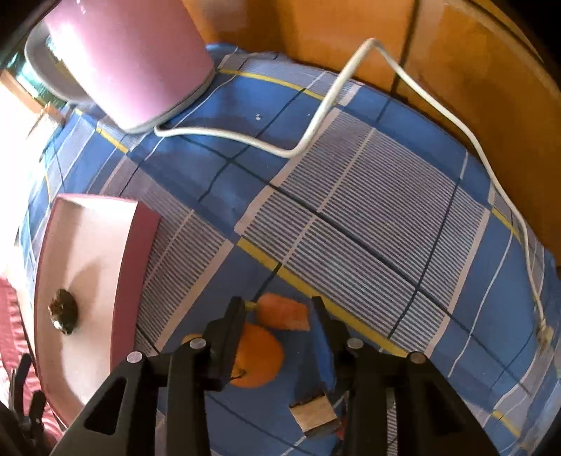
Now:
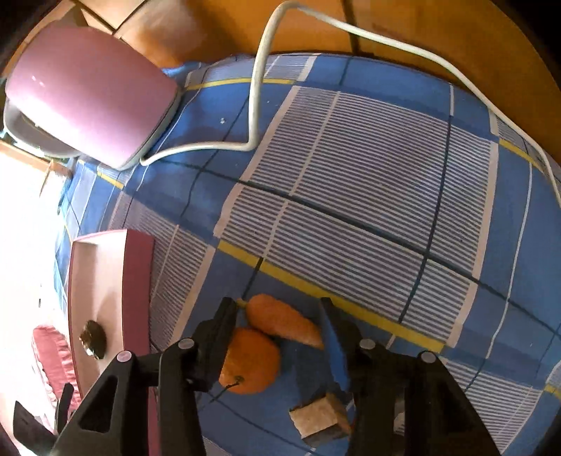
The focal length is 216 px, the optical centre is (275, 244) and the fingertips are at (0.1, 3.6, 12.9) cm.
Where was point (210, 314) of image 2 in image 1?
[221, 313]
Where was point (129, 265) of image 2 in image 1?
[132, 241]
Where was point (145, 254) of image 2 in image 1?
[150, 232]
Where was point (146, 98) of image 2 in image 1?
[183, 66]
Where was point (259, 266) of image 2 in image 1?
[276, 270]
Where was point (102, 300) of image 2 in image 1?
[80, 268]
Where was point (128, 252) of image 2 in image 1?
[134, 227]
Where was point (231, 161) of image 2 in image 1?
[263, 161]
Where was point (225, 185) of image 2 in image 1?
[254, 184]
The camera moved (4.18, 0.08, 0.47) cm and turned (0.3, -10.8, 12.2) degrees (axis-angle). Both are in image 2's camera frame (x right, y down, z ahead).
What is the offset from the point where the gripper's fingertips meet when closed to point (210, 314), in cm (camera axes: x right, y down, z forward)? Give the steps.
Match in image 1: (221, 313)
Lens distortion: small
Without the rotation = (221, 313) rotated by (-0.3, 10.8, -12.2) degrees = (278, 318)
Disparity in x = 278 - 210 = 68 px
Pixels from centre = 278 - 275 = 3 px
Depth = (focal length × move right - pixels from centre × move ahead) / disparity = (216 × 4.18 - 3 × 0.47) / 68 = (902.88 - 1.41) / 68 = 901.47 / 68 = 13.3 cm
Right of the camera ≈ -4.3 cm
Down from the camera ≈ 4.6 cm
From the fingertips = (right, down, depth) - fingertips = (-4.3, 4.6, 13.3) - (0.1, 3.6, 12.9) = (-4.4, 1.0, 0.4) cm
Would the fingertips close on that exact spot? maybe
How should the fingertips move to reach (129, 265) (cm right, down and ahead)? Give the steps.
Match in image 1: (132, 241)
Lens distortion: too large to triangulate
Depth by eye ≈ 14.6 cm
Right of the camera ≈ -11.9 cm
Down from the camera ≈ 1.6 cm
From the fingertips = (right, down, depth) - fingertips = (-11.9, 1.6, 14.6) - (0.1, 3.6, 12.9) = (-12.0, -2.0, 1.7) cm
Would the fingertips close on that exact spot? no
